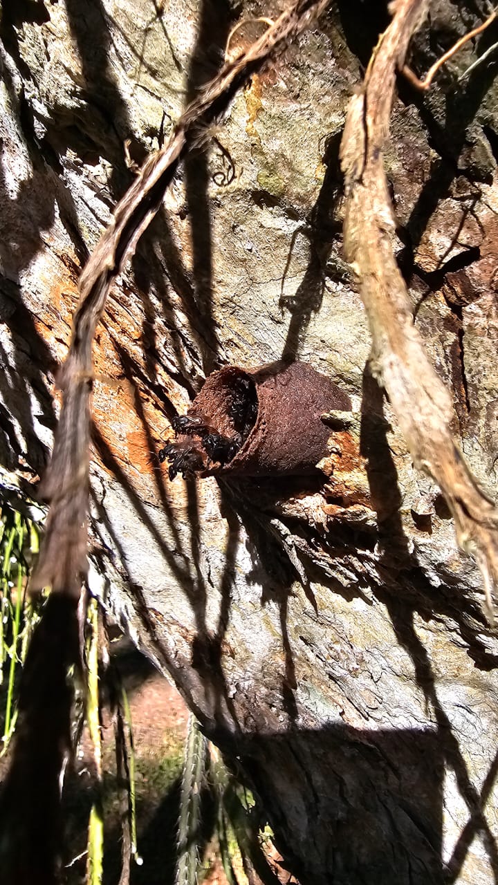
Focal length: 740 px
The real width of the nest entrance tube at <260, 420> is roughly one inch.
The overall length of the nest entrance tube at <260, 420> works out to two inches.
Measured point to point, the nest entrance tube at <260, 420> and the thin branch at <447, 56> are three inches apart.
